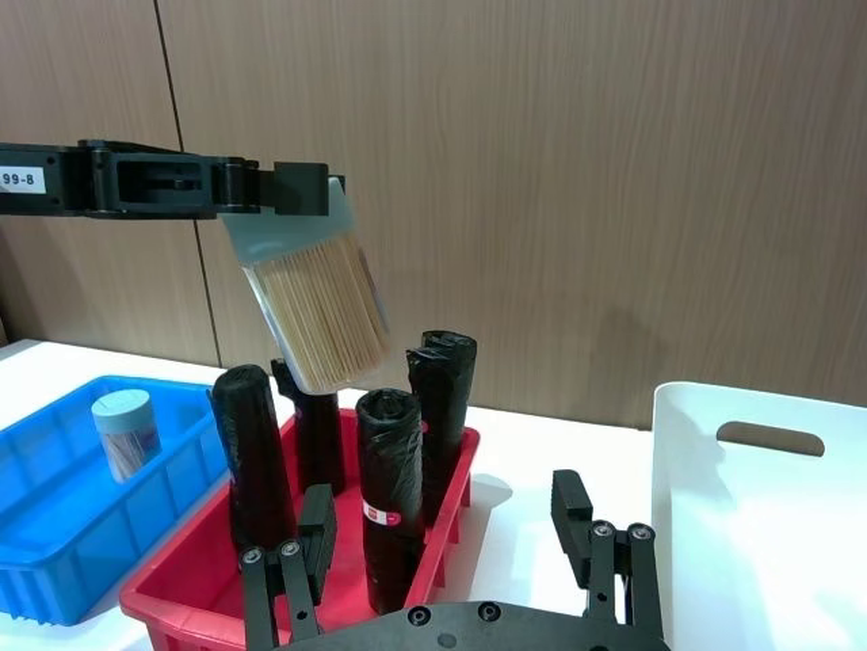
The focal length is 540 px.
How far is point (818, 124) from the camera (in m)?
0.454
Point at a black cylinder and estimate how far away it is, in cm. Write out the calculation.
Location: (389, 417)
Endpoints: (363, 502), (420, 500)
Apparent span = √((420 − 363)² + (502 − 500)²) = 57 px
Actual span ≈ 3.7 cm
Distance = focal length × actual span / apparent span = 540 × 3.7 / 57 = 35.1 cm
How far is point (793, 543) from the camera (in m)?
0.436
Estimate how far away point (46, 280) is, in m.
0.808
